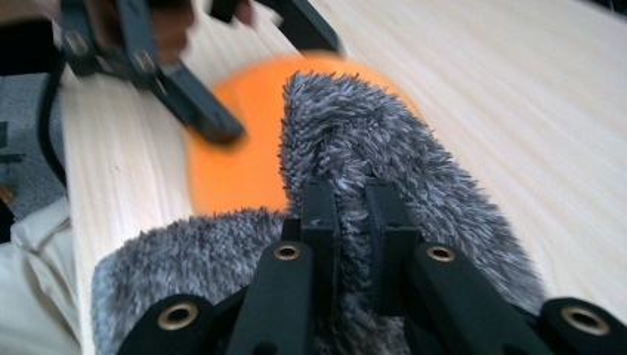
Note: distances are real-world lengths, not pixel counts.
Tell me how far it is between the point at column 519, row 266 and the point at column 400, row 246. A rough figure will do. 4 centimeters
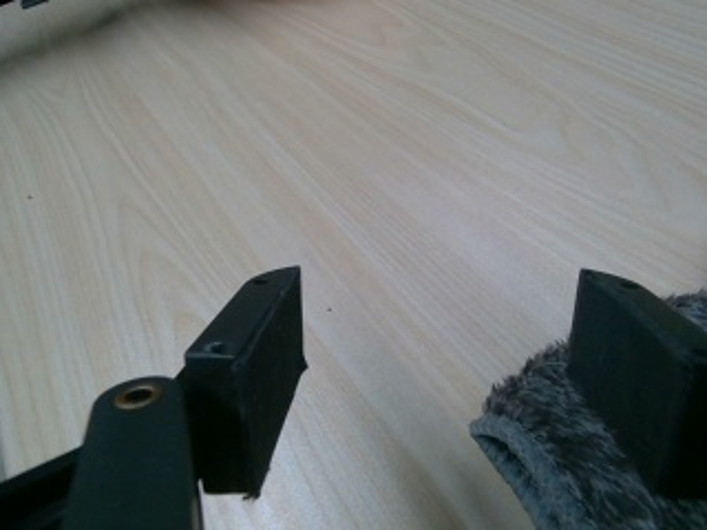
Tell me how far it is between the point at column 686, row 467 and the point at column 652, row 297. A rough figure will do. 3 centimeters
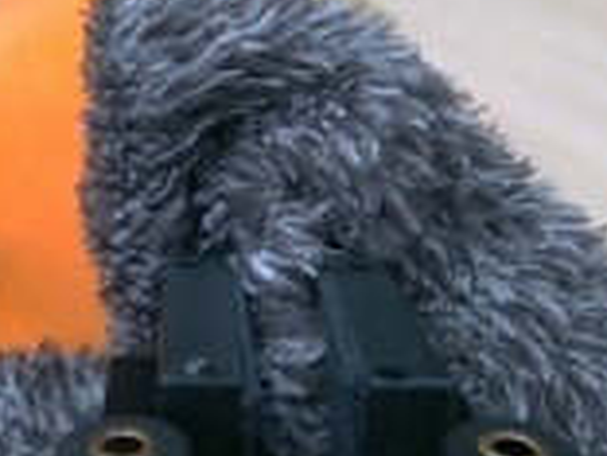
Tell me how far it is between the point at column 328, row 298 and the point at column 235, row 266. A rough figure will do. 1 centimeter
